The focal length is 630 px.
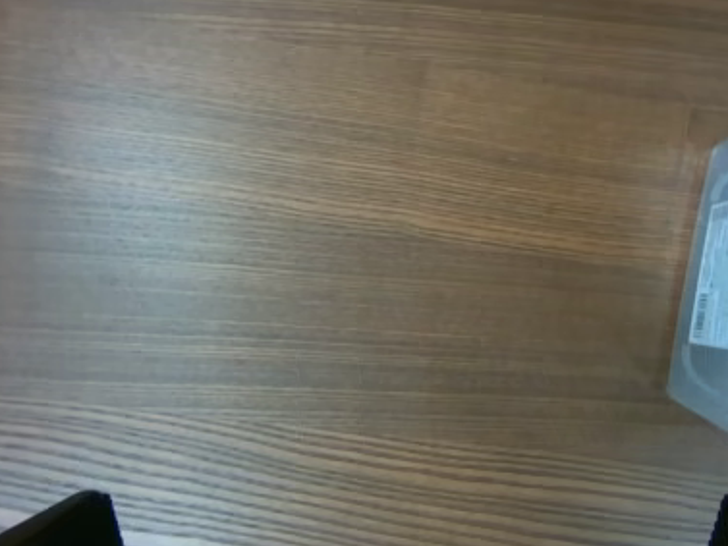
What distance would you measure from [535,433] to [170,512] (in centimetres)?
22.1

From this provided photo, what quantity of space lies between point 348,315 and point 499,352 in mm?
92

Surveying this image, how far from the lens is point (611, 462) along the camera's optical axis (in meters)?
0.369

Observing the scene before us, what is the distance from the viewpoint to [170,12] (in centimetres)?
36.8

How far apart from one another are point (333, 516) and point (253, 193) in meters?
0.195

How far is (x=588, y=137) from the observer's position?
36.8 cm

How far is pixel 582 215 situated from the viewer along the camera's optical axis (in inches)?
14.49

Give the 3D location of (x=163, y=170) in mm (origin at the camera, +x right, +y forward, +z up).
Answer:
(-112, 368, 57)

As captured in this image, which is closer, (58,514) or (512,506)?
(58,514)

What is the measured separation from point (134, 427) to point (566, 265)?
0.887 feet

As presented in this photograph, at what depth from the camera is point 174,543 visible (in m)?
0.370

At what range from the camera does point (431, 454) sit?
1.212ft

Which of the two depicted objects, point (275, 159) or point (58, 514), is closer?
point (58, 514)

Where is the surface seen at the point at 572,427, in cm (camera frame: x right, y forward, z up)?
(12.8, 36.9, -9.4)

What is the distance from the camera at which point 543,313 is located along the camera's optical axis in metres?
0.368

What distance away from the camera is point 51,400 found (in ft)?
1.212

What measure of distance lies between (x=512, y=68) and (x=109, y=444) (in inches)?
12.62

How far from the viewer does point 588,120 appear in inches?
14.47

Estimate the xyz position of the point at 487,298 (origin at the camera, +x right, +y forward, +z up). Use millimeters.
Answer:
(74, 368, -15)

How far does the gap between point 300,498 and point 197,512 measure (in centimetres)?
6.0

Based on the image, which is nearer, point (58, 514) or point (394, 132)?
point (58, 514)
